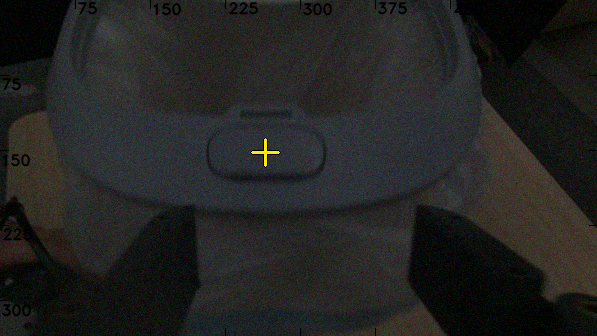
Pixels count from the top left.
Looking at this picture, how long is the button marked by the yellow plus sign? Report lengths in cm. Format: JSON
{"answer_cm": 4.0}
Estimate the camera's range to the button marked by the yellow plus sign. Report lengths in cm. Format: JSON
{"answer_cm": 13.3}
